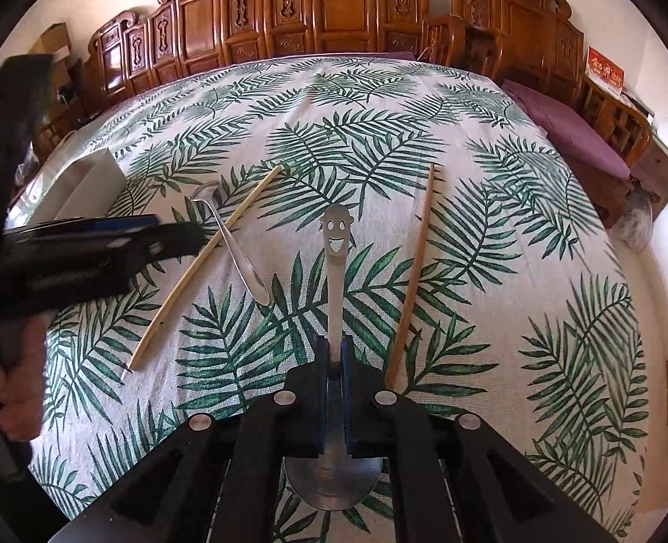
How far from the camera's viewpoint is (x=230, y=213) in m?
0.19

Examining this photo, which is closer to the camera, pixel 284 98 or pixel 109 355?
pixel 109 355

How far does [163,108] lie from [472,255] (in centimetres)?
57.4

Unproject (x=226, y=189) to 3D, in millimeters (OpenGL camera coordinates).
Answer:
(-92, 70, -211)

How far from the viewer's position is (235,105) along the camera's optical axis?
32.1cm

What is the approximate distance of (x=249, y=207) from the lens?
196 mm

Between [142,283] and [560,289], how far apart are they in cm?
30.6

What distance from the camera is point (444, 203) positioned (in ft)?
0.62

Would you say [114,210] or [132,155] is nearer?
[114,210]

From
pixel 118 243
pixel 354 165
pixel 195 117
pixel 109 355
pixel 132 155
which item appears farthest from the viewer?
pixel 195 117

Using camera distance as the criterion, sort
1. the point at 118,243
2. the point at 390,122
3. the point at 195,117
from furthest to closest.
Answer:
the point at 195,117 → the point at 390,122 → the point at 118,243

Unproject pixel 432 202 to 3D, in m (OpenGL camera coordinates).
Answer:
(0.074, 0.053, -0.190)

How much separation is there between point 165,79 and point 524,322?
67.06 inches

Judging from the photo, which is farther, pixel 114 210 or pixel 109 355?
pixel 114 210

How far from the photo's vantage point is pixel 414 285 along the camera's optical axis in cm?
14.9

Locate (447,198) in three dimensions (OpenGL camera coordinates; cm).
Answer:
(8.8, 5.7, -19.2)

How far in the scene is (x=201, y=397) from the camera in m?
0.12

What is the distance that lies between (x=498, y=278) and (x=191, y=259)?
208 mm

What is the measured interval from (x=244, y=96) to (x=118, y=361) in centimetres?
39.0

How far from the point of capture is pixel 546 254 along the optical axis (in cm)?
16.1

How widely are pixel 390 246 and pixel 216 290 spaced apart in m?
0.11

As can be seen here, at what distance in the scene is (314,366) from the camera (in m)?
0.10

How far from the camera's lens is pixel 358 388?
3.41 inches
